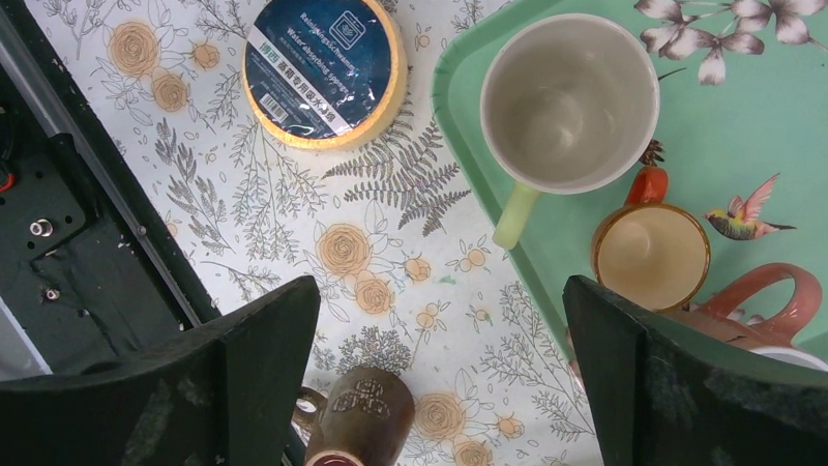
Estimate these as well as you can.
* **the mug located at (650, 244) L/R:** right
* **the tray located at (757, 126) L/R:** right
* **end effector to the mug located at (650, 244) axial:** 8.3 cm
* **the tray located at (757, 126) distance along gripper axis:** 15.8 cm
